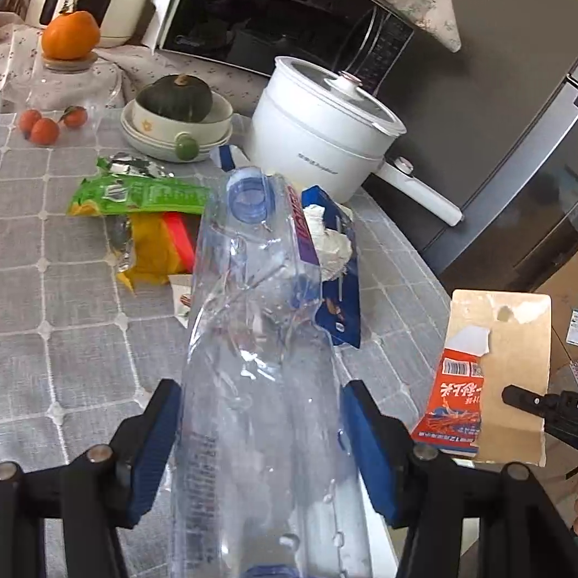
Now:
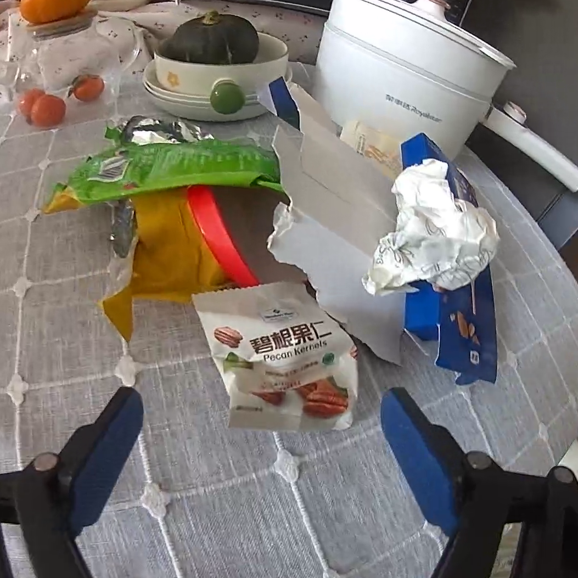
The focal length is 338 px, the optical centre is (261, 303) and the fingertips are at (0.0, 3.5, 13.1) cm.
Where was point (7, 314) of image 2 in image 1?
[33, 282]
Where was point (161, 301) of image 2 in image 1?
[142, 280]
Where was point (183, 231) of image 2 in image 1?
[159, 238]
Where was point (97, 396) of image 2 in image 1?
[103, 335]
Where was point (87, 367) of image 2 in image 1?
[95, 318]
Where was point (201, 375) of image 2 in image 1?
[168, 326]
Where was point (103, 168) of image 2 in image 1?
[108, 191]
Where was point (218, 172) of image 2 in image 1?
[187, 205]
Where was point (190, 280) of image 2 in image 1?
[162, 268]
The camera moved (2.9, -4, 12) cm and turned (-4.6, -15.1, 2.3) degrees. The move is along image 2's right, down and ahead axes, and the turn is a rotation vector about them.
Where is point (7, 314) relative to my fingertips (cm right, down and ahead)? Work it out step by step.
In image 1: (33, 282)
Lens distortion: large, but it mostly cancels out here
Without the rotation = (33, 282) rotated by (4.6, 15.1, -2.3) degrees = (143, 265)
Disparity in x = 143 − 7 = 136 px
Pixels from centre = 143 − 261 = -118 px
Depth = (focal length × move right − pixels from centre × move ahead) / disparity = (338 × 2.9 − (-118) × 12) / 136 = (980.2 − (-1416)) / 136 = 2396.2 / 136 = 17.6 cm
Right of the camera ≈ -16.6 cm
Down from the camera ≈ 0.7 cm
Offset = (right, down, depth) − fingertips = (-16.6, 0.7, 17.6) − (0.0, 3.5, 13.1) = (-16.6, -2.8, 4.5) cm
Is that point where the fingertips would close? no
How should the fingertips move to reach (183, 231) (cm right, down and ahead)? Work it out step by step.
In image 1: (159, 238)
Lens distortion: small
Without the rotation = (159, 238) rotated by (4.6, 15.1, -2.3) degrees = (247, 215)
Disparity in x = 247 − 183 = 64 px
Pixels from centre = 247 − 261 = -14 px
Depth = (focal length × move right − pixels from centre × move ahead) / disparity = (338 × 2.9 − (-14) × 12) / 64 = (980.2 − (-168)) / 64 = 1148.2 / 64 = 17.9 cm
Right of the camera ≈ -4.3 cm
Down from the camera ≈ -4.0 cm
Offset = (right, down, depth) − fingertips = (-4.3, -4.0, 17.9) − (0.0, 3.5, 13.1) = (-4.3, -7.5, 4.8) cm
Is that point where the fingertips would close? no
